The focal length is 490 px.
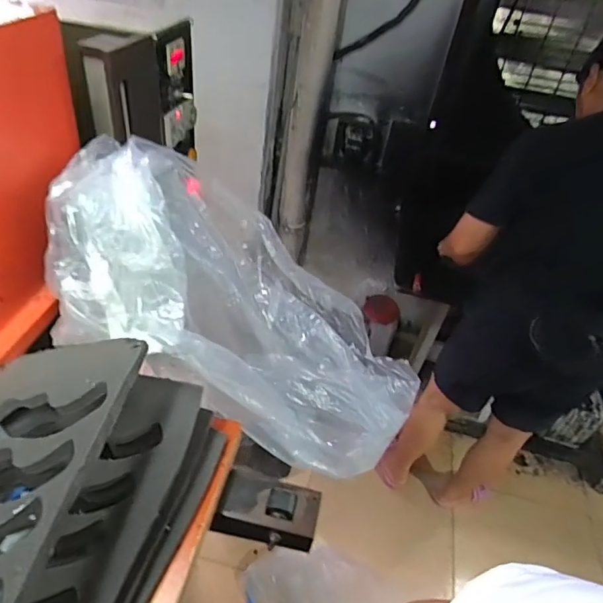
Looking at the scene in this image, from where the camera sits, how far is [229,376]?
0.593 m

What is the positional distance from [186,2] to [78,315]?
3.737 ft

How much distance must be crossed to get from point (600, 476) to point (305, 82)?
1813 millimetres

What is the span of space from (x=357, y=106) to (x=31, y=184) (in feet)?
3.866

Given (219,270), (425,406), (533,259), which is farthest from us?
(425,406)

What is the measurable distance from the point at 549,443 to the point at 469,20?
5.222ft

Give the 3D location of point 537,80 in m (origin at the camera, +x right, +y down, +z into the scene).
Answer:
(0.638, -0.596, 1.326)

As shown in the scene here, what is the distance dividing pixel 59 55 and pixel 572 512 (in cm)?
210.1

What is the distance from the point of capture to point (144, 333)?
566 mm

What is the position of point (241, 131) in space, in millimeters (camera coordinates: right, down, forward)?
(-185, -524, 1517)

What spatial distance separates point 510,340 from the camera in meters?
1.186

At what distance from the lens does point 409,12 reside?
138.7 cm

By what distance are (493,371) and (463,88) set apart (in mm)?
834

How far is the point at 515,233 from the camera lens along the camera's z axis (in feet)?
3.295

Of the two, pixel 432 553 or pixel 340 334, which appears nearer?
pixel 340 334

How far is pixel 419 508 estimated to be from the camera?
161.8cm

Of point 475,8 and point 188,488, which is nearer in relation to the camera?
point 188,488

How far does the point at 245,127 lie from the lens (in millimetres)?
1506

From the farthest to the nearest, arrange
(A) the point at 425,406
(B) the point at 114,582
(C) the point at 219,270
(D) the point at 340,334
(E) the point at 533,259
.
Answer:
(A) the point at 425,406 → (E) the point at 533,259 → (D) the point at 340,334 → (C) the point at 219,270 → (B) the point at 114,582

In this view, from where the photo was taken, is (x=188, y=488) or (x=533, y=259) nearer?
(x=188, y=488)

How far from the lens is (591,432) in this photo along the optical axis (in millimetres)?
1929

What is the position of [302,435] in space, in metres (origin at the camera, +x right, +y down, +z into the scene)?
(0.001, 0.170, 0.624)

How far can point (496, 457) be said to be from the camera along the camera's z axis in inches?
60.97
